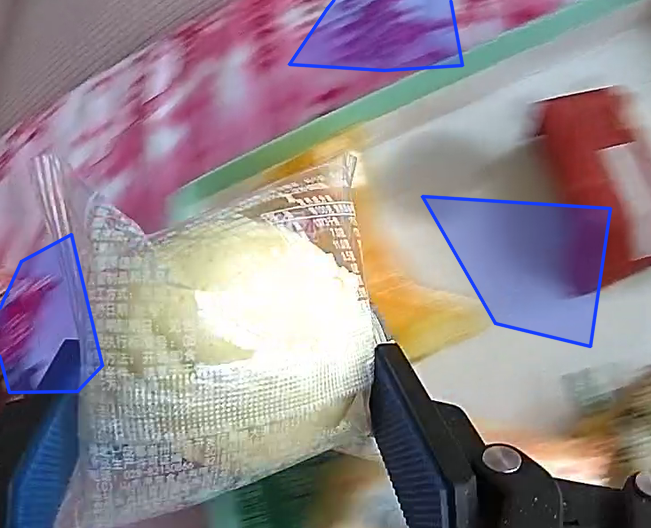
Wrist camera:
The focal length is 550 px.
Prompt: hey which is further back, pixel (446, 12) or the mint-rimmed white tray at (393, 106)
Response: pixel (446, 12)

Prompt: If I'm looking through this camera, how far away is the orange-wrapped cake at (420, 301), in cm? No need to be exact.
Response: 19 centimetres

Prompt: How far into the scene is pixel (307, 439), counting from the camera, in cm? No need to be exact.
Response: 11 centimetres

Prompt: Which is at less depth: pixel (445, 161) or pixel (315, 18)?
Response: pixel (445, 161)

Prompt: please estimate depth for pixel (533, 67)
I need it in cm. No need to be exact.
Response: 24 centimetres

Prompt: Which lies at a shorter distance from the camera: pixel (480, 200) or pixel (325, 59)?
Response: pixel (480, 200)

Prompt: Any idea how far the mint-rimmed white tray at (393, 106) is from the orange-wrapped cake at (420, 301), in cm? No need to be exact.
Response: 10 centimetres

